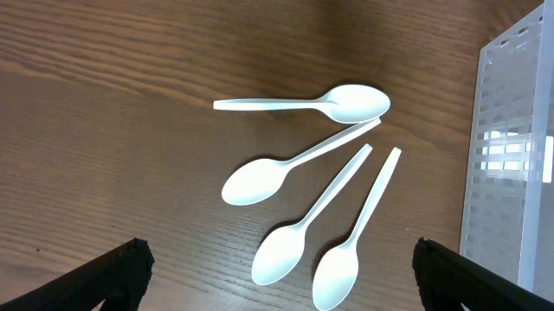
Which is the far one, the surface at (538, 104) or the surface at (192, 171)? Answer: The surface at (192, 171)
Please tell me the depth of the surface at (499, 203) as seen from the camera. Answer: About 22.2 cm
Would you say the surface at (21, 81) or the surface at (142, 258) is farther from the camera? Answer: The surface at (21, 81)
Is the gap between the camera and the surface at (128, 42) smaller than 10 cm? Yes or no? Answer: No
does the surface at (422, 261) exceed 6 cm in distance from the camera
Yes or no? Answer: Yes
